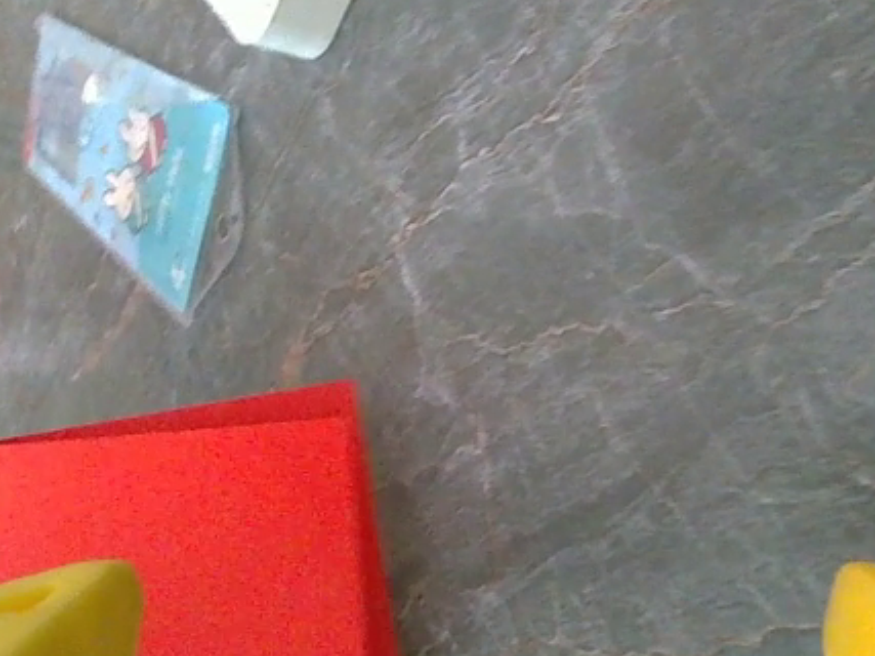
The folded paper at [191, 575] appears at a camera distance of 18.8cm.
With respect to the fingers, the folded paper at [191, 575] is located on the left.
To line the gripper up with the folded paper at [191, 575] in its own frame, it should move 6.9cm left and 6.8cm down.
